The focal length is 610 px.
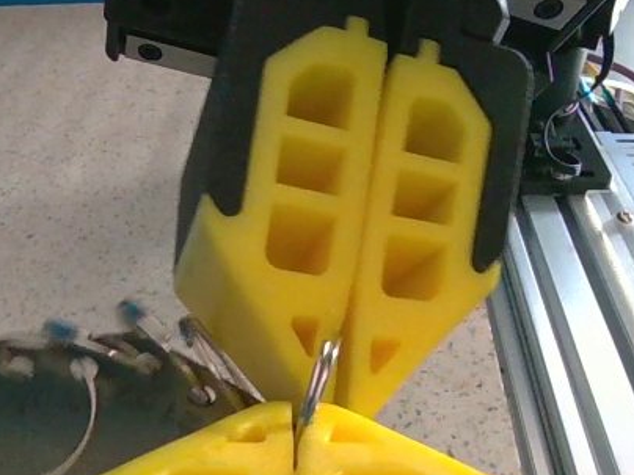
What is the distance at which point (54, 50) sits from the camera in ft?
1.955

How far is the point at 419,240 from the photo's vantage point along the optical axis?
3.93 inches

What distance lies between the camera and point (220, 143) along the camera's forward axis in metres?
0.091

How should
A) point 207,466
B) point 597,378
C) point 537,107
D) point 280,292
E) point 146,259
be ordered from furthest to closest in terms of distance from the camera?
point 537,107, point 146,259, point 597,378, point 280,292, point 207,466

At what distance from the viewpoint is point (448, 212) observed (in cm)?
10.2

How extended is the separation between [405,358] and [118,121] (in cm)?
45.3

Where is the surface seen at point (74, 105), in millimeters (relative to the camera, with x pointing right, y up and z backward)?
(-211, 115, -517)

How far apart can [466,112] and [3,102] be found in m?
0.530

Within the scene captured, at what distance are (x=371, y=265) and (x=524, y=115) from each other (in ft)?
0.127

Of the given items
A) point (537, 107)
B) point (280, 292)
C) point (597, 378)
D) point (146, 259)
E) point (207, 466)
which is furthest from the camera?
point (537, 107)

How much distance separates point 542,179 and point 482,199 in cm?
33.6

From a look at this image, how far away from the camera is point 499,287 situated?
36.1 centimetres

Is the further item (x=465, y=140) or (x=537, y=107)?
(x=537, y=107)

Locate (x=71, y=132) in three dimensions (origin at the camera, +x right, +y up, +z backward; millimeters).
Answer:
(-202, 86, -489)

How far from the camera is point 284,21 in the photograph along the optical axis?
0.315 ft

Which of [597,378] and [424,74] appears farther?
[597,378]

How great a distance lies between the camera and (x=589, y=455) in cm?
28.5

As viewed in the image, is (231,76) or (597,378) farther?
(597,378)

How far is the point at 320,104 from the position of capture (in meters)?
0.103

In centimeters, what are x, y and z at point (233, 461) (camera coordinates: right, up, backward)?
(-1.0, -2.7, -7.3)

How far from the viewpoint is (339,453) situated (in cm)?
7.5
